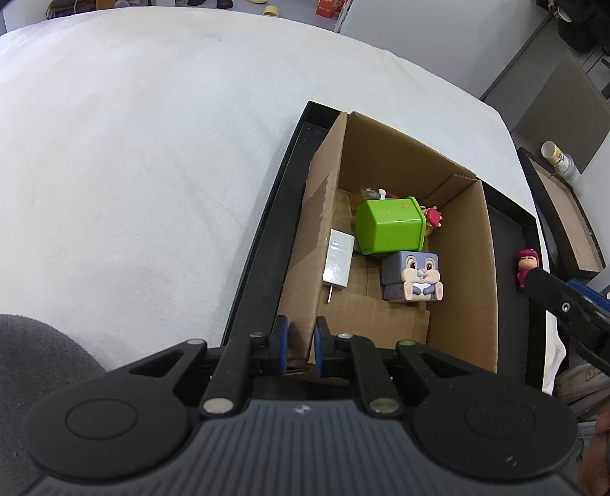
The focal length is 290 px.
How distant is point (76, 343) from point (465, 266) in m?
0.353

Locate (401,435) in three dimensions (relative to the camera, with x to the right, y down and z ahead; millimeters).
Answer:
(21, 38, 48)

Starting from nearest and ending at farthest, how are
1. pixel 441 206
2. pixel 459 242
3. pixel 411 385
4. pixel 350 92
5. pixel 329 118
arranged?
1. pixel 411 385
2. pixel 459 242
3. pixel 441 206
4. pixel 329 118
5. pixel 350 92

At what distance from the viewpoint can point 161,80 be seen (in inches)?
12.66

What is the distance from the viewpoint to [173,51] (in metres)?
0.357

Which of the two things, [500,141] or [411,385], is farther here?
[500,141]

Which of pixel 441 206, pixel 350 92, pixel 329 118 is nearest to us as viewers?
pixel 441 206

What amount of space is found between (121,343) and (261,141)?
0.256 meters

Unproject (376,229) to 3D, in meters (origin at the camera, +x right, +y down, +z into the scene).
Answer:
(0.061, -0.021, 0.228)

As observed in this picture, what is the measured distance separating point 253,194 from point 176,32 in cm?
43.5

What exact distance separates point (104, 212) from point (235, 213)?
0.451ft

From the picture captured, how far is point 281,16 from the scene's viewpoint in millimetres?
1374

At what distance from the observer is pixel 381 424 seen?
0.172 ft

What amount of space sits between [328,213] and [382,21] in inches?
62.30

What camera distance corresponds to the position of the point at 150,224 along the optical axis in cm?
24.0

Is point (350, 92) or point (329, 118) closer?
point (329, 118)

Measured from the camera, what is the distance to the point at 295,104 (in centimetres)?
35.3

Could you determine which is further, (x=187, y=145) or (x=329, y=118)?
(x=329, y=118)

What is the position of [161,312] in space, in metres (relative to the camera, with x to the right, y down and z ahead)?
(-0.117, 0.048, 0.216)

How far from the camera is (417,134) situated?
40.0 cm

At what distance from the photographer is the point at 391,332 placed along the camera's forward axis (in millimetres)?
242

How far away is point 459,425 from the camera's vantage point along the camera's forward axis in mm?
48

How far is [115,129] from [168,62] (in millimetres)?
171
